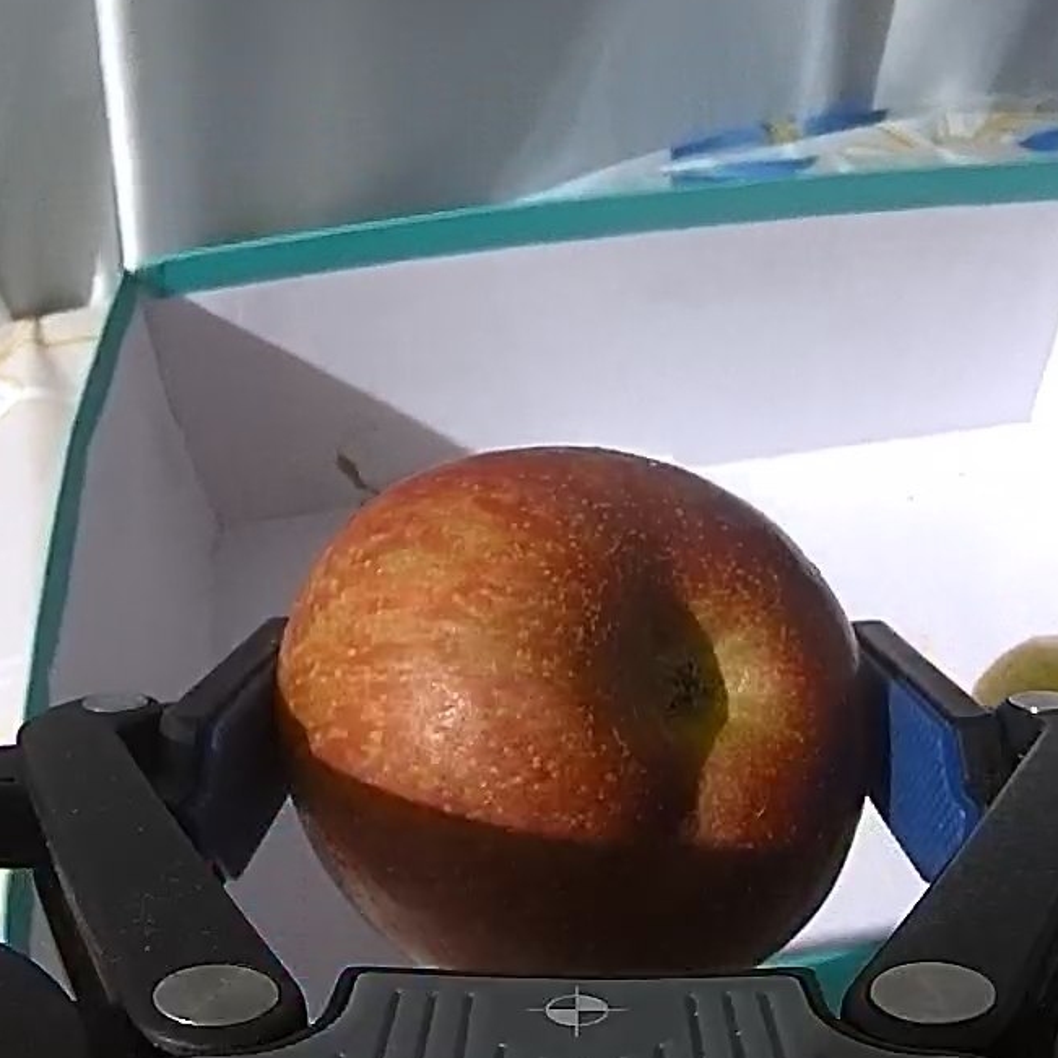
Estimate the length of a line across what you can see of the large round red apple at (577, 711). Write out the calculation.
Actual size ≈ 5.6 cm
Edges: (280, 711), (865, 711)
Apparent size = 865 − 280 = 585 px
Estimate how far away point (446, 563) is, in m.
0.11
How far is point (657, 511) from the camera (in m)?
0.12
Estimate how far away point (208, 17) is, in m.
0.41
